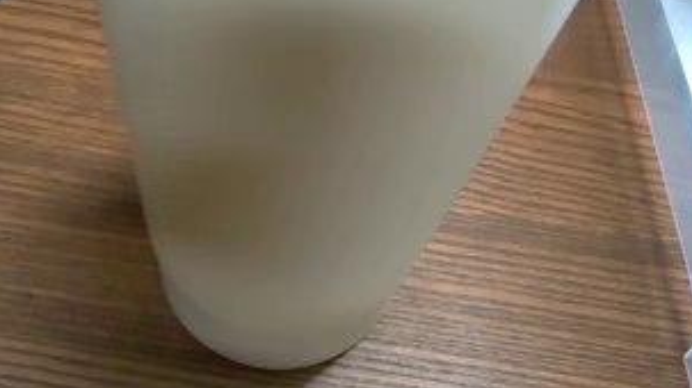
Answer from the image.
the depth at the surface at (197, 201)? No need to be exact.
Somewhere near 13 centimetres.
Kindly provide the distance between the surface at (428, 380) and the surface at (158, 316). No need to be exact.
Straight line: 8 centimetres.
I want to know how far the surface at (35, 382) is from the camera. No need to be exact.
19 centimetres from the camera.
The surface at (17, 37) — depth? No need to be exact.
It's roughly 26 centimetres from the lens.
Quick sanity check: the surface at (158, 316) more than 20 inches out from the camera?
No
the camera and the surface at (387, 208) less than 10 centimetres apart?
No
